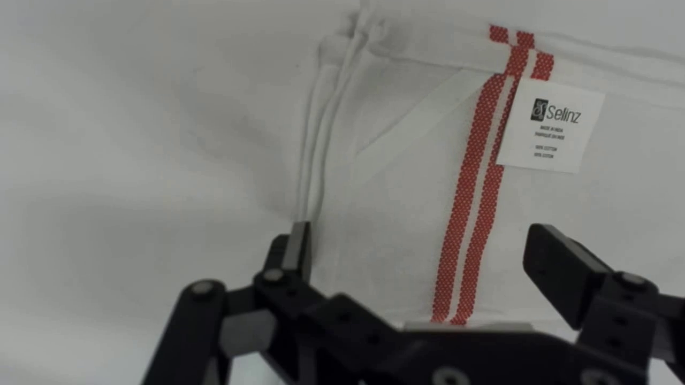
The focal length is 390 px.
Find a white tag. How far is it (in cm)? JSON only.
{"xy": [555, 108], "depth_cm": 19.1}
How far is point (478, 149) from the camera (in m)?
0.185
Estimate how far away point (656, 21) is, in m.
0.197
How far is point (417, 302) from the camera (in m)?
0.198
